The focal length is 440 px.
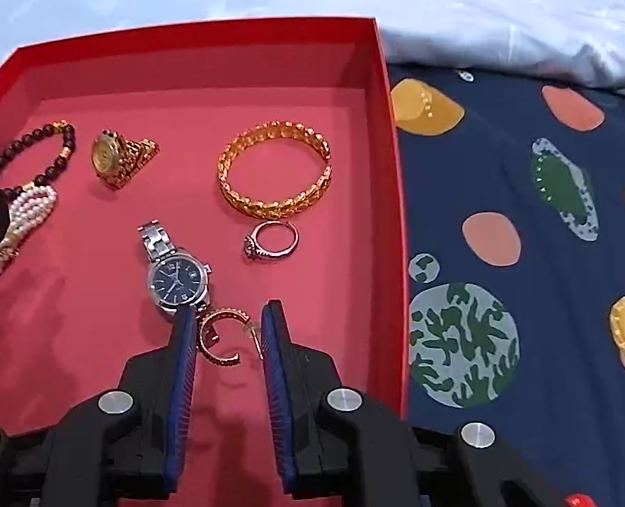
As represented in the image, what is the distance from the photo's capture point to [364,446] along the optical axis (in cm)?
7.1

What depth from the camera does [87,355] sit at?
16.2 cm

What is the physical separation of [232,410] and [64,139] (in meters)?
0.189

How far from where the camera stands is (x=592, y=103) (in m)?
0.246

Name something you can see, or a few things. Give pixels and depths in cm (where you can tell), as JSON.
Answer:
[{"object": "silver watch", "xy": [173, 273], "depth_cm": 16.2}, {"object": "dark planet-print sheet", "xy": [546, 266], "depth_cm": 18.2}, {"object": "tray", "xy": [397, 231], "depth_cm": 14.0}, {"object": "pearls", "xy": [15, 231]}]

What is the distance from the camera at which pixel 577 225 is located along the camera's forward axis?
19.4 centimetres

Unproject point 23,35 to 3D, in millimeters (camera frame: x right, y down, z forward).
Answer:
(-223, -172, 259)

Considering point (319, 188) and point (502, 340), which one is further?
point (319, 188)

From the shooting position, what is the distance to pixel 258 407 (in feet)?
0.502

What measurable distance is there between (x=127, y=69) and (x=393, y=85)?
0.545ft

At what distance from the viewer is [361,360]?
162mm

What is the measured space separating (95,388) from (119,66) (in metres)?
0.197

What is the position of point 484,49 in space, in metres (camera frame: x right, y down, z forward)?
(0.115, -0.124, 0.244)

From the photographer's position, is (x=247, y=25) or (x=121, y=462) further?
(x=247, y=25)

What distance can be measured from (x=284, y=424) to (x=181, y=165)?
0.564 feet

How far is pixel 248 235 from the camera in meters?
0.191

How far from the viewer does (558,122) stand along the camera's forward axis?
234 mm

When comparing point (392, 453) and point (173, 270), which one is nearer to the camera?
point (392, 453)
